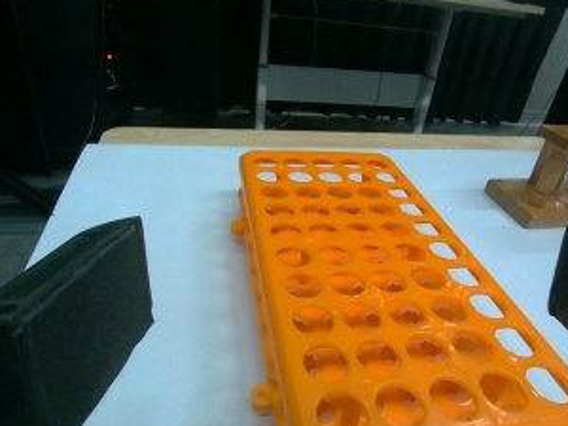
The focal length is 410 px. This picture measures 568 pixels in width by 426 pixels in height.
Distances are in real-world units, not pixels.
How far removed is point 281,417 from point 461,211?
27.9 centimetres

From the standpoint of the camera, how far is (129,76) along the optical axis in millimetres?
1912

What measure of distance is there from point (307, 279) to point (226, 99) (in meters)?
2.173

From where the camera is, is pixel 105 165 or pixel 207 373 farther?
pixel 105 165

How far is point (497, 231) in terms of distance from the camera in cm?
34.5

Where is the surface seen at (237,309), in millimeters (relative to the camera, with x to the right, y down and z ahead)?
(-28, 58, 250)

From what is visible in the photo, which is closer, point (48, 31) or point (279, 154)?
point (279, 154)

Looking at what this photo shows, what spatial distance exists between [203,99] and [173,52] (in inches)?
9.16

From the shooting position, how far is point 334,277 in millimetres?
209

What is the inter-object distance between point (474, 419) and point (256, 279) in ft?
0.399

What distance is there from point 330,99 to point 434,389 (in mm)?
1781

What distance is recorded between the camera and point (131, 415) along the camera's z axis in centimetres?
19.1

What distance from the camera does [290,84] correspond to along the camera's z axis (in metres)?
1.776

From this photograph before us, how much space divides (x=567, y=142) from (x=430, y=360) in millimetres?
246

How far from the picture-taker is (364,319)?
18.9 centimetres

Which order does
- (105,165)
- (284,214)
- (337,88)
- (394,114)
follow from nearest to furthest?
(284,214), (105,165), (337,88), (394,114)

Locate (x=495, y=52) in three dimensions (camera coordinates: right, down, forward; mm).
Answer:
(1214, -926, 2291)

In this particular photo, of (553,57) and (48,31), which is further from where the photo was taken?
(553,57)

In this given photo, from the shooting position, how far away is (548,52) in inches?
93.55

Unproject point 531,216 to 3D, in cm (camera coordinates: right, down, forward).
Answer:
(21.8, 0.3, 34.8)

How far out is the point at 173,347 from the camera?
0.224 metres

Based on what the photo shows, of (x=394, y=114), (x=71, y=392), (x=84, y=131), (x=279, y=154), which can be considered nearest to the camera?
(x=71, y=392)

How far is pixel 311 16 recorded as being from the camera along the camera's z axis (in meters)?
1.907
